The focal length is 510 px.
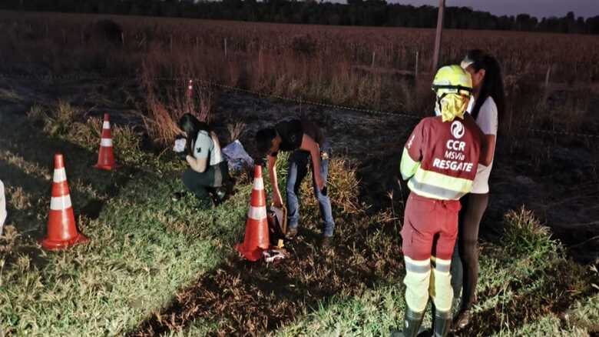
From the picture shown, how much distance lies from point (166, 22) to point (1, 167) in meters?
36.6

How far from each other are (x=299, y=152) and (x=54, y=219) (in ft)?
7.11

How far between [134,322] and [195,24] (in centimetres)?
4089

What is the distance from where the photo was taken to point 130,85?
1334cm

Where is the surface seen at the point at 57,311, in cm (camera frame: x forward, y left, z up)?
(340, 161, -95)

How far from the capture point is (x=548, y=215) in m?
5.58

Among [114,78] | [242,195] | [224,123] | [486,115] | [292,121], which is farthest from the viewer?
[114,78]

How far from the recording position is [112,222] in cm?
490

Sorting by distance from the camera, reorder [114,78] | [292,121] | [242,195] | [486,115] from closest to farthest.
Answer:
[486,115] → [292,121] → [242,195] → [114,78]

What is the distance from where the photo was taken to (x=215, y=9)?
6128 cm

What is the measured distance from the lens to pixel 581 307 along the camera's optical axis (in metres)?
3.61

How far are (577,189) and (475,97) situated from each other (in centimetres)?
410

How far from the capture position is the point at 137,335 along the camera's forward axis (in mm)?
3299

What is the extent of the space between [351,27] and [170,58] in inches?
1567

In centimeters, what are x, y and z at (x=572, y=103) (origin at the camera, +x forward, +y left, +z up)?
(1075, -576, 137)

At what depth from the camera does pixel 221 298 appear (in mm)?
3779

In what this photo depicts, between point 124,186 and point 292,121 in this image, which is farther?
point 124,186

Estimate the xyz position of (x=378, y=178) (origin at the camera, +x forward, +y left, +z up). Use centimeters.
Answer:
(661, -103, -13)

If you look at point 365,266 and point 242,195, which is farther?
point 242,195

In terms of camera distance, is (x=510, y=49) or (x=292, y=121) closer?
(x=292, y=121)

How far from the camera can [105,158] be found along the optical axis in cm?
658

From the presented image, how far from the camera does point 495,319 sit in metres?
3.56

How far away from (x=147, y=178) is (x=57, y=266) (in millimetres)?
2440
